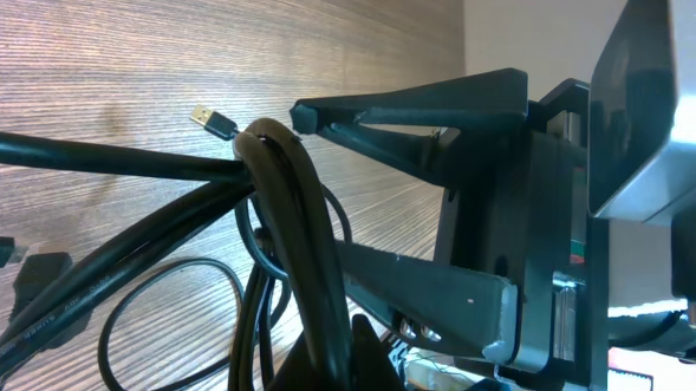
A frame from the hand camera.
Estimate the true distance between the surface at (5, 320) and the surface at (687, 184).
about 31.6 centimetres
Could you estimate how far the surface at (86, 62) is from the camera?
about 25.2 centimetres
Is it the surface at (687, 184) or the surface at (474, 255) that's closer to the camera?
the surface at (687, 184)
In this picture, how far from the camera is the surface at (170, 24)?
about 29.9 centimetres
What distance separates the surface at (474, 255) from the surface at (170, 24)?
about 29.0 centimetres
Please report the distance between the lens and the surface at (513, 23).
about 78.4 centimetres
